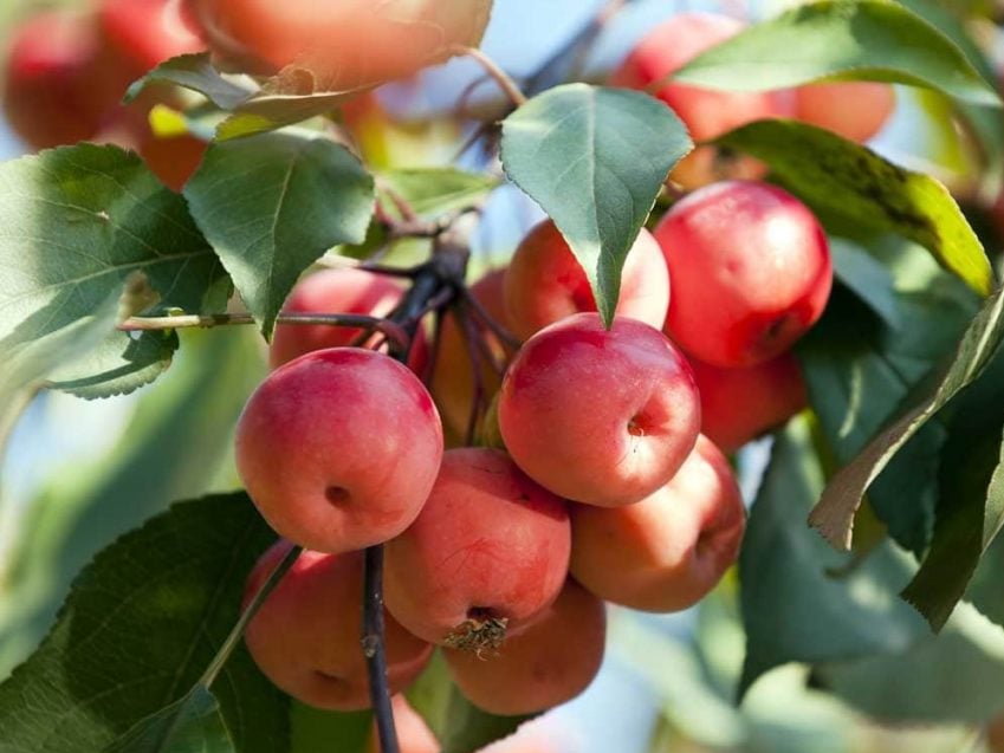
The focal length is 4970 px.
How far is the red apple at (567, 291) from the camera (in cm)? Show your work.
Opposite edges: (503, 279), (670, 279)
Physical size ≈ 2.6 cm
Apparent size = 670 − 503 = 167 px
Distance from the camera = focal length × physical size ÷ apparent size = 4970 × 2.6 ÷ 167 = 77.4 cm
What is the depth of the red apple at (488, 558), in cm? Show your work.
Opposite edges: (446, 451), (446, 641)
Physical size ≈ 2.9 cm
Apparent size = 641 − 451 = 190 px
Distance from the camera = focal length × physical size ÷ apparent size = 4970 × 2.9 ÷ 190 = 75.9 cm
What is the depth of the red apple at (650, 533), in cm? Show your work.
Opposite edges: (573, 578), (739, 487)
Physical size ≈ 3.0 cm
Apparent size = √((739 − 573)² + (578 − 487)²) = 189 px
Distance from the camera = focal length × physical size ÷ apparent size = 4970 × 3.0 ÷ 189 = 78.9 cm
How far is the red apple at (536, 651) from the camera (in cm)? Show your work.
Opposite edges: (460, 690), (607, 609)
Physical size ≈ 2.7 cm
Apparent size = √((607 − 460)² + (690 − 609)²) = 168 px
Distance from the camera = focal length × physical size ÷ apparent size = 4970 × 2.7 ÷ 168 = 79.9 cm
